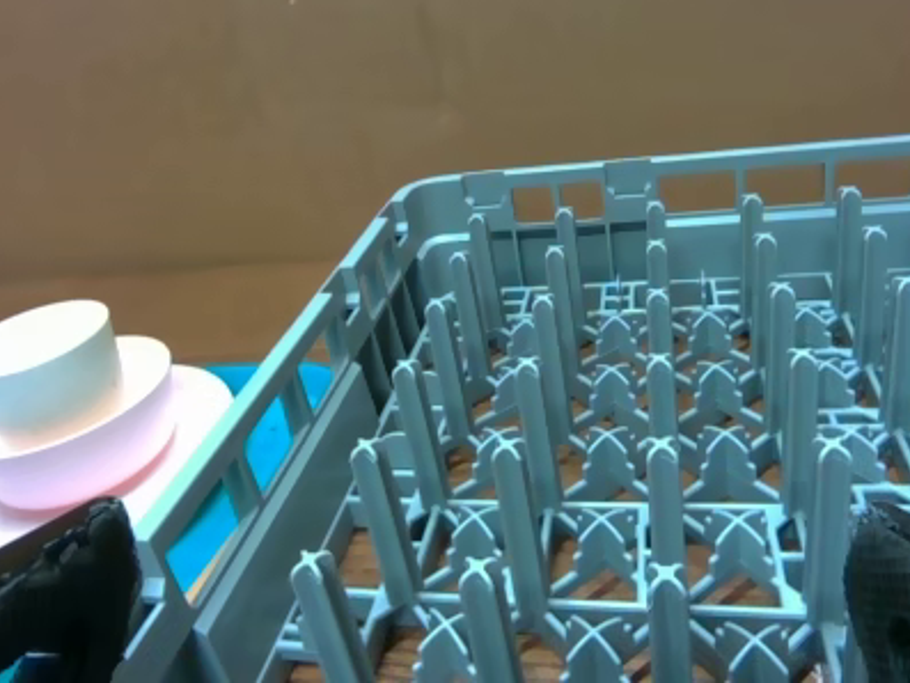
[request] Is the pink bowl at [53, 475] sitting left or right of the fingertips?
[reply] left
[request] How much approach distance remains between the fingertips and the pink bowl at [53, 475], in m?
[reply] 0.216
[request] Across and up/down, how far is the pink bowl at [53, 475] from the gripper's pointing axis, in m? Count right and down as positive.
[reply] -0.217, 0.174
